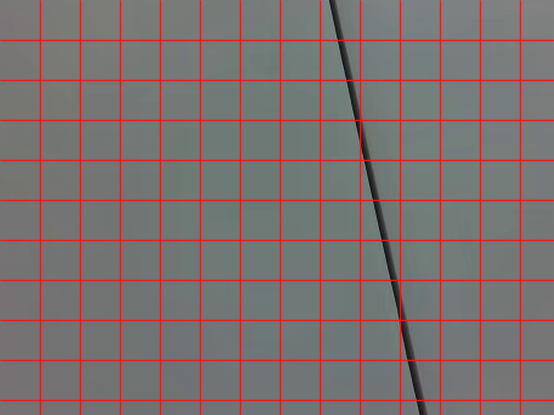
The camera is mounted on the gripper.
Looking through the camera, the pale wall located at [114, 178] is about 0.37 meters away.
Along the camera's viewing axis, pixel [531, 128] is 0.39 meters out.
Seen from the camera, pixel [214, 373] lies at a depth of 0.34 meters.
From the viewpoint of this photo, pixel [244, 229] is 0.37 meters away.
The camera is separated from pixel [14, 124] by 0.37 meters.
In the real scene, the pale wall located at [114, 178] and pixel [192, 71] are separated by 0.07 meters, point to point.
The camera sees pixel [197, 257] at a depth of 0.36 meters.
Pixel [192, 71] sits 0.39 meters from the camera.
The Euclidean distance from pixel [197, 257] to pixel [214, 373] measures 0.05 meters.
